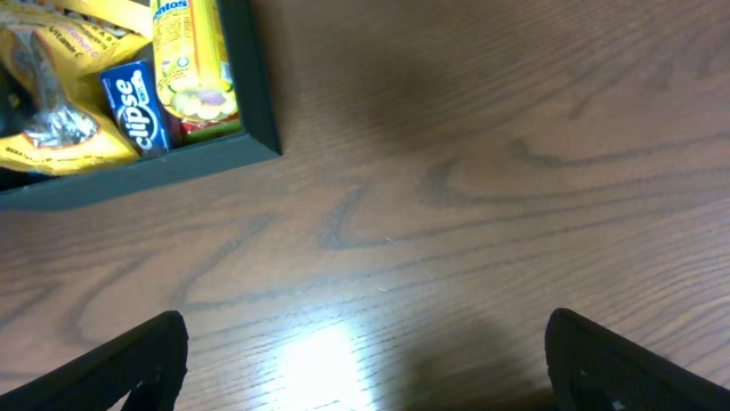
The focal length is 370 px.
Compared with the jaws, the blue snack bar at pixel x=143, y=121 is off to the left.
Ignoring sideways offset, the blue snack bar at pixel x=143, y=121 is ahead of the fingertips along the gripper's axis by 19.4 centimeters.
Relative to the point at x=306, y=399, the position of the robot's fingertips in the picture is higher.
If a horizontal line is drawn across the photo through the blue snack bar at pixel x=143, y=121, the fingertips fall below it.
